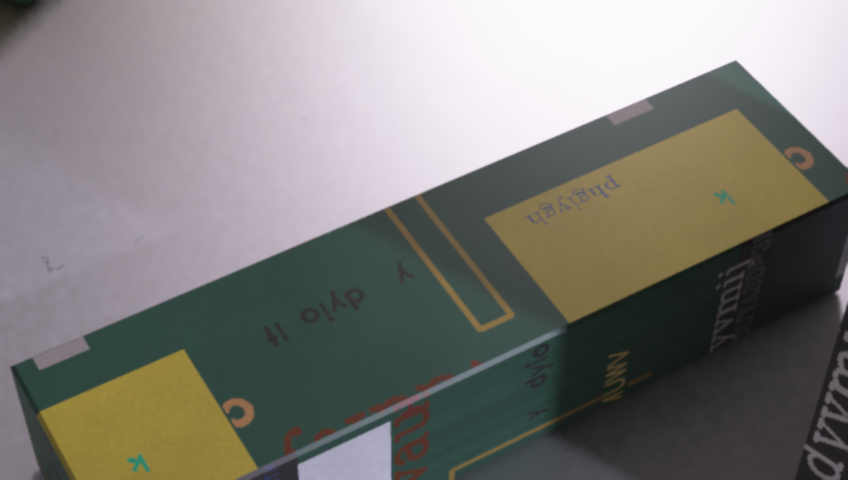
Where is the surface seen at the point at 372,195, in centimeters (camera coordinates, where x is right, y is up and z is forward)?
(-1.2, 1.1, 41.3)

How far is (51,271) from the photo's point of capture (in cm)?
39.6

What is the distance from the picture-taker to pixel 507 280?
1.148 ft

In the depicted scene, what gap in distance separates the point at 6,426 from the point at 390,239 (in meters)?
0.091

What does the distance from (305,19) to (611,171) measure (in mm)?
118

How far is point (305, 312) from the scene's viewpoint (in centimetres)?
34.4

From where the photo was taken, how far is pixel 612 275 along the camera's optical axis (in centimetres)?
35.1

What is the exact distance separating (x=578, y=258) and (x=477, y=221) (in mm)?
23

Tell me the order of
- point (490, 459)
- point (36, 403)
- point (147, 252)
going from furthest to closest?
point (147, 252) → point (490, 459) → point (36, 403)

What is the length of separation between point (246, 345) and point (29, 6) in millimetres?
159

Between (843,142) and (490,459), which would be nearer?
(490,459)

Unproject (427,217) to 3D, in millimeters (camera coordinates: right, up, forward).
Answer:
(1, 5, 361)

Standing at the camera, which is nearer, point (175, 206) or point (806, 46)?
point (175, 206)

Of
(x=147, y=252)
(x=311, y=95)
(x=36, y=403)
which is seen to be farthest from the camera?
(x=311, y=95)

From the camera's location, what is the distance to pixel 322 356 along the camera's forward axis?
1.105 ft

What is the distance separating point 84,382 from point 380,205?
102mm

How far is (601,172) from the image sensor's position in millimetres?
370

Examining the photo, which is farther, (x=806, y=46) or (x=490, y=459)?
(x=806, y=46)

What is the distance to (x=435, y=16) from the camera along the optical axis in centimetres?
45.5

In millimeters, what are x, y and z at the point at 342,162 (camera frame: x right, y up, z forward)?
(-20, 19, 420)

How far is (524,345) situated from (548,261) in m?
0.022

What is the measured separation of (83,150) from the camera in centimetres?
42.2

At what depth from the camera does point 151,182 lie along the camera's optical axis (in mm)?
415
